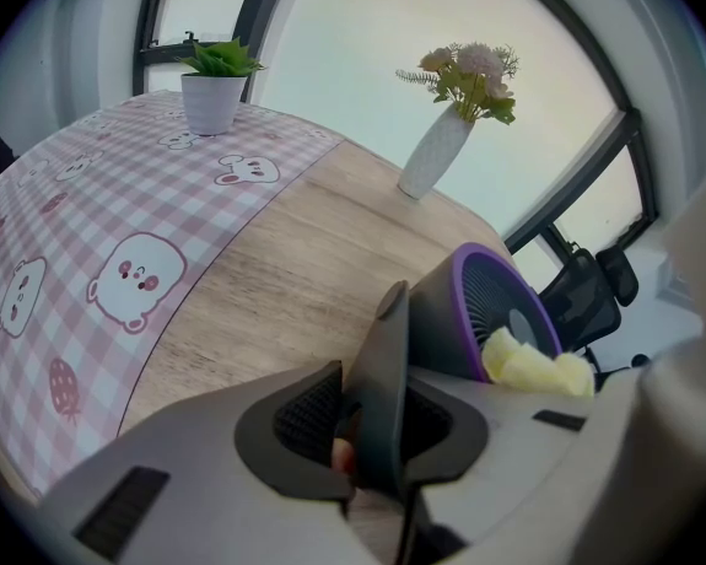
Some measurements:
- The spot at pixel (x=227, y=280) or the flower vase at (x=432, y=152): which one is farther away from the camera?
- The flower vase at (x=432, y=152).
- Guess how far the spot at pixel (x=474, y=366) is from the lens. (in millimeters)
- 85 mm.
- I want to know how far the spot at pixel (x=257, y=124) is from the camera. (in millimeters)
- 285 mm.
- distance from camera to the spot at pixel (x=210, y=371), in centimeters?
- 9.3 cm.
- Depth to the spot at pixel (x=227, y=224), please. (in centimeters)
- 14.9 cm.
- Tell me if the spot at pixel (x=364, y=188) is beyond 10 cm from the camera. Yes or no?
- Yes.
